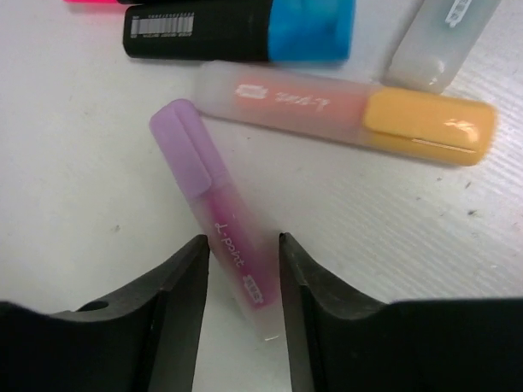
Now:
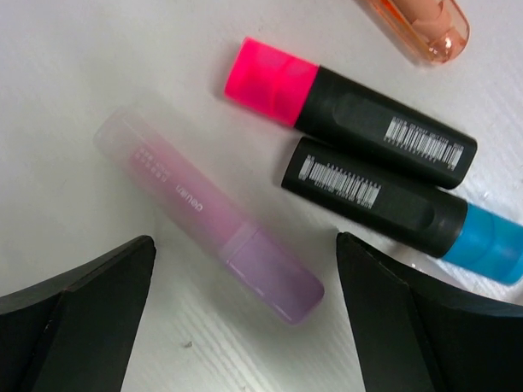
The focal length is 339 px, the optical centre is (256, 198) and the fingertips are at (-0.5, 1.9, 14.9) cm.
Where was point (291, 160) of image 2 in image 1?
[124, 27]
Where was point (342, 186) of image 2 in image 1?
[164, 28]
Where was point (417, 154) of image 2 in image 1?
out of view
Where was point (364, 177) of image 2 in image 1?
[178, 12]
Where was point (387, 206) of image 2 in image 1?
[203, 27]
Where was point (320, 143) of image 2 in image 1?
[141, 5]
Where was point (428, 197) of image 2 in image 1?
[235, 3]
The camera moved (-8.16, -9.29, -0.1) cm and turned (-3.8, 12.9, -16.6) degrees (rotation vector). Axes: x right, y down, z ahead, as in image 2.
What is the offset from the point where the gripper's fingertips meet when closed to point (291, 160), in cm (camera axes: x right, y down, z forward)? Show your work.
In image 1: (124, 27)
Lens distortion: small
Corrected for the turn = (124, 27) rotated by (3.8, -12.9, 16.6) degrees = (89, -71)
Shift in y = -71 − 160 = -231 px
Pixels from centre = -71 − 198 = -269 px
Depth = (focal length × move down − pixels from centre × move ahead) ÷ shift = (339 × (-9.29) − (-269) × (-0.1)) ÷ (-231) = (-3149.31 − 26.9) ÷ (-231) = -3176.21 ÷ (-231) = 13.7 cm
Right of the camera = (x − centre x) × depth ÷ focal length = (291 − 256) × 13.7 ÷ 339 = 1.4 cm
Down from the camera = (y − centre y) × depth ÷ focal length = (160 − 198) × 13.7 ÷ 339 = -1.5 cm
From the fingertips = (right, down, depth) − fingertips = (1.4, -1.5, 13.7) − (-0.5, 1.9, 14.9) = (1.9, -3.4, -1.2) cm
If I closed now, would that point be between the fingertips? no
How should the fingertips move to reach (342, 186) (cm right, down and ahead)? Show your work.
In image 1: (164, 28)
Lens distortion: small
Corrected for the turn = (164, 28) rotated by (3.8, -12.9, 16.6) degrees = (135, -49)
Shift in y = -49 − 186 = -235 px
Pixels from centre = -49 − 198 = -247 px
Depth = (focal length × move down − pixels from centre × move ahead) ÷ shift = (339 × (-9.29) − (-247) × (-0.1)) ÷ (-235) = (-3149.31 − 24.7) ÷ (-235) = -3174.01 ÷ (-235) = 13.5 cm
Right of the camera = (x − centre x) × depth ÷ focal length = (342 − 256) × 13.5 ÷ 339 = 3.4 cm
Down from the camera = (y − centre y) × depth ÷ focal length = (186 − 198) × 13.5 ÷ 339 = -0.5 cm
From the fingertips = (right, down, depth) − fingertips = (3.4, -0.5, 13.5) − (-0.5, 1.9, 14.9) = (3.9, -2.4, -1.4) cm
If I closed now, would that point be between the fingertips? no
